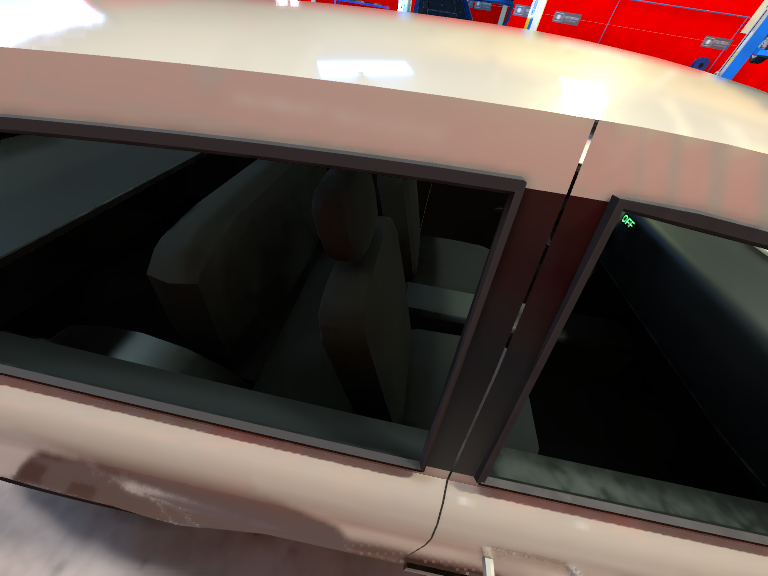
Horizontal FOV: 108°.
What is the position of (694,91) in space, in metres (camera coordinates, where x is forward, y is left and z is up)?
(0.272, -0.302, 0.191)

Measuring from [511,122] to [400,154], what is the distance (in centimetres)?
8.8

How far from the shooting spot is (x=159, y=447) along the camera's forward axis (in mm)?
393

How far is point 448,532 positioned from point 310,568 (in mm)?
915

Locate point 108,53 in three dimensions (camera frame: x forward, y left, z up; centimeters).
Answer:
(22.3, 22.0, 18.7)

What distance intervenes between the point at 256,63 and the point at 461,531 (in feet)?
1.96

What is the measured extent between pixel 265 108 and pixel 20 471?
79.8 cm

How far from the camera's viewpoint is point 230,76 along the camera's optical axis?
21.9 cm

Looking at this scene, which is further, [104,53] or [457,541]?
[457,541]

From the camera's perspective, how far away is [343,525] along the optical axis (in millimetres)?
433

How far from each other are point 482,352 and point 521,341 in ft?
0.13

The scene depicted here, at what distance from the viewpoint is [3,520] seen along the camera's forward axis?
3.173 ft

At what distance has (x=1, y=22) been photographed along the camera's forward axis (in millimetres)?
255

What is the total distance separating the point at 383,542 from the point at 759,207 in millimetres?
635

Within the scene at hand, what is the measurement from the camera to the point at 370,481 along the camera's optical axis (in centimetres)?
39.2

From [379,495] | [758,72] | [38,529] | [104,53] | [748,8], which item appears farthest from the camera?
[758,72]

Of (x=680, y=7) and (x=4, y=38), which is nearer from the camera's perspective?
(x=4, y=38)

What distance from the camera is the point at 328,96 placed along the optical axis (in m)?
0.22

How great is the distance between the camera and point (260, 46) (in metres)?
0.24

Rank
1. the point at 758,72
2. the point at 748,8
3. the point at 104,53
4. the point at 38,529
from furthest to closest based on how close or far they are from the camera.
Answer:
the point at 758,72, the point at 748,8, the point at 38,529, the point at 104,53

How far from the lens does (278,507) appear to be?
1.389 ft

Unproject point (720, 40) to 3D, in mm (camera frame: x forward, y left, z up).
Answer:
(8964, -10793, 7938)

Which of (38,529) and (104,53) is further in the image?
(38,529)
